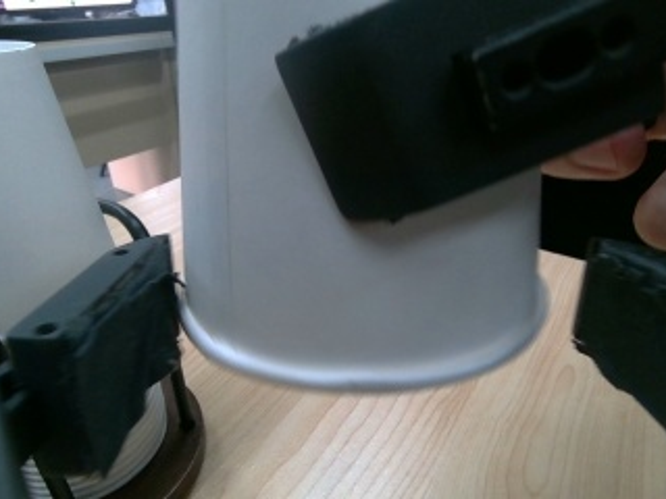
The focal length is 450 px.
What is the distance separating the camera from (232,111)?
6.5 cm

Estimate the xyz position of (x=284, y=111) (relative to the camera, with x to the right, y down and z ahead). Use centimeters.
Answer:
(-0.7, -1.9, 6.3)

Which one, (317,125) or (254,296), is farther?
(254,296)

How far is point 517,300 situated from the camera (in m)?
0.077

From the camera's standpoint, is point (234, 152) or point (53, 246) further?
point (53, 246)

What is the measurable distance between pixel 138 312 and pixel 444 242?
52 millimetres

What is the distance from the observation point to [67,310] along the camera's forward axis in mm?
67

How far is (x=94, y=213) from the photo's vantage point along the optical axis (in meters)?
0.175

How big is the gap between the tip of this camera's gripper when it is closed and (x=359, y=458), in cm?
15.8

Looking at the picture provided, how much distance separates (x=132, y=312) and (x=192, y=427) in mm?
187

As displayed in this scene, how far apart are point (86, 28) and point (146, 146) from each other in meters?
0.572

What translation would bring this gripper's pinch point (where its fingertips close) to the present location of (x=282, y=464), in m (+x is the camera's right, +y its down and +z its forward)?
(-0.035, 0.103, 0.118)

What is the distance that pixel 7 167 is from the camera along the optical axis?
5.49 inches

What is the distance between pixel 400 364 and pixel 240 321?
0.098ft

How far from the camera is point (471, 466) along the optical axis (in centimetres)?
23.1

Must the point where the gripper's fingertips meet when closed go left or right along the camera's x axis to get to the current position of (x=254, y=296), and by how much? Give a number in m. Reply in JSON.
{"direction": "left", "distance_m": 0.023}

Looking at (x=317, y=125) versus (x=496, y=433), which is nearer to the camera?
(x=317, y=125)

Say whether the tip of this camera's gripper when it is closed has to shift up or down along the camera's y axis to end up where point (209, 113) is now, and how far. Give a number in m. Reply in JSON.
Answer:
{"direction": "up", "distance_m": 0.028}

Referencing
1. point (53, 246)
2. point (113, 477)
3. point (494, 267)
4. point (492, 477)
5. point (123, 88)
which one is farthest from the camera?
point (123, 88)

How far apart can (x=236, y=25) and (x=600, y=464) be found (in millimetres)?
268

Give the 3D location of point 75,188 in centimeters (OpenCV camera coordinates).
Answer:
(-9.4, -2.2, 16.3)

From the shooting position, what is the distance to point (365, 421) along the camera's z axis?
0.839 ft

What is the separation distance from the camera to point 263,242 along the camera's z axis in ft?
0.261

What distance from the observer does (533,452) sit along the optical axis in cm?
23.8

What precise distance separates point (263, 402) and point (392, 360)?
0.673 feet

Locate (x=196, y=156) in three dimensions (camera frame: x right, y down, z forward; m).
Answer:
(-0.021, -0.014, 0.070)

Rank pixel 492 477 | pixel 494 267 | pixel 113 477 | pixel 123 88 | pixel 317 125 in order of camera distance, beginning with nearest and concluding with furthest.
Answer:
pixel 317 125, pixel 494 267, pixel 113 477, pixel 492 477, pixel 123 88
